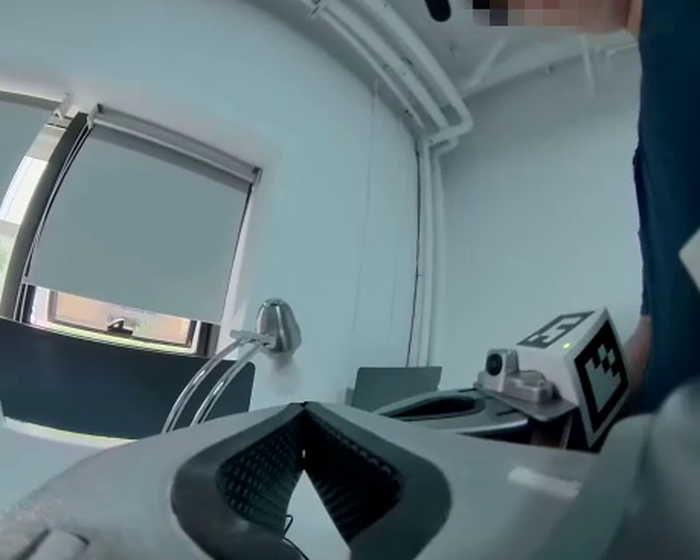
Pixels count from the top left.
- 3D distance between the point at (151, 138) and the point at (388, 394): 1457 mm
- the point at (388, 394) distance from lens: 988 mm
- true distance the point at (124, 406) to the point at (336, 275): 863 mm
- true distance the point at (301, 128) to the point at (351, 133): 365 mm
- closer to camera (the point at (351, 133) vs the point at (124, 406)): the point at (124, 406)
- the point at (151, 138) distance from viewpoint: 594 mm
